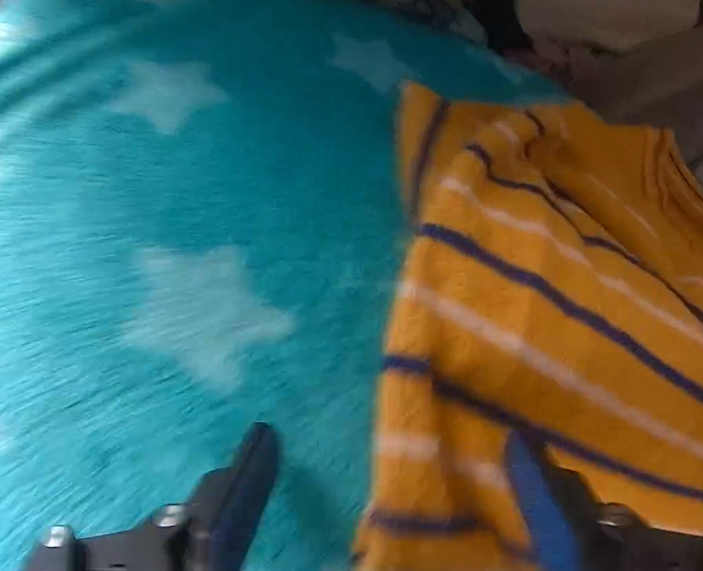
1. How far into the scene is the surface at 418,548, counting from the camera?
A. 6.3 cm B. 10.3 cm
B
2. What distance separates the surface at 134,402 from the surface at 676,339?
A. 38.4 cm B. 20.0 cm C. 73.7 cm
B
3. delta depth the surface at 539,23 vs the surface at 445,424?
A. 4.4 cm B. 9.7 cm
B
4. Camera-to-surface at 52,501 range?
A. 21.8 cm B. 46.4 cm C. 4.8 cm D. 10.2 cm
D
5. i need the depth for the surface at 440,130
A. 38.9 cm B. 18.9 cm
B
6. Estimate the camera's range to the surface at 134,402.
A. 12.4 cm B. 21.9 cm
A
